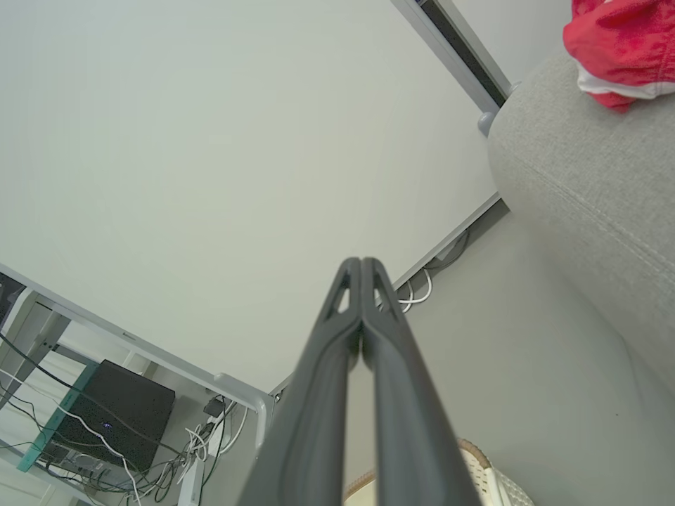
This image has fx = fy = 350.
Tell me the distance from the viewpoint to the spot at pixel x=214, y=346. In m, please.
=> approximately 0.963 metres
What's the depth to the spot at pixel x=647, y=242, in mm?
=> approximately 192 millimetres
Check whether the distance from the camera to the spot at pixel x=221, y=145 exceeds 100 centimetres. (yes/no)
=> no
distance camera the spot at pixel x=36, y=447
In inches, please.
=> approximately 57.7 inches
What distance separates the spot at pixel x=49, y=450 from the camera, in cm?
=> approximately 151.9 centimetres
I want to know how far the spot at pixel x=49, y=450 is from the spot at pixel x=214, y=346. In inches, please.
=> approximately 48.3 inches
